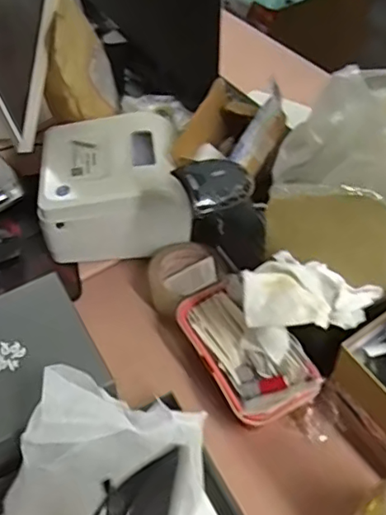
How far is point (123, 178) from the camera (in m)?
0.734
